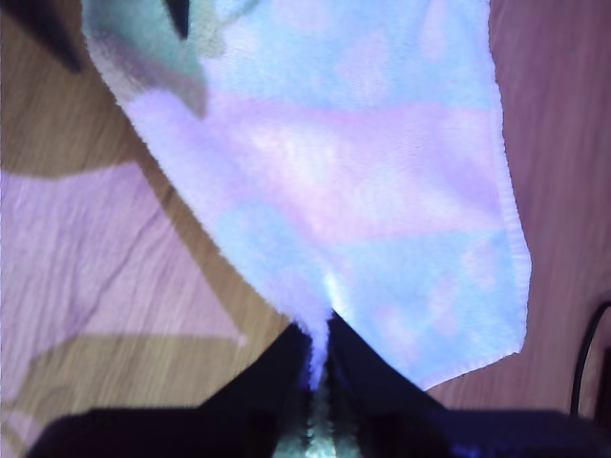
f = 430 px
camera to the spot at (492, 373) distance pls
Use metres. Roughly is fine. 0.27 metres
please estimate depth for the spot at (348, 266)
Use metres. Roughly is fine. 0.22 metres
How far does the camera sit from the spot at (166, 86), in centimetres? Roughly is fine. 18 centimetres
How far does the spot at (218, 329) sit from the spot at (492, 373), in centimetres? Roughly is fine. 18 centimetres
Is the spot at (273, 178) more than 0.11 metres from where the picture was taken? yes
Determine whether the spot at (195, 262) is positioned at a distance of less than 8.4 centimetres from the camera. no
